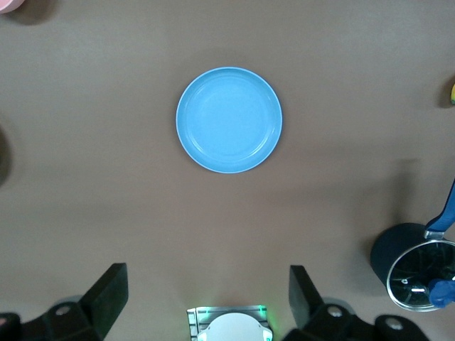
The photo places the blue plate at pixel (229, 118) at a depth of 53.0 cm.
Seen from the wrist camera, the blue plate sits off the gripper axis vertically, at 11.8 cm up.
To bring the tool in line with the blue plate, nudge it right.
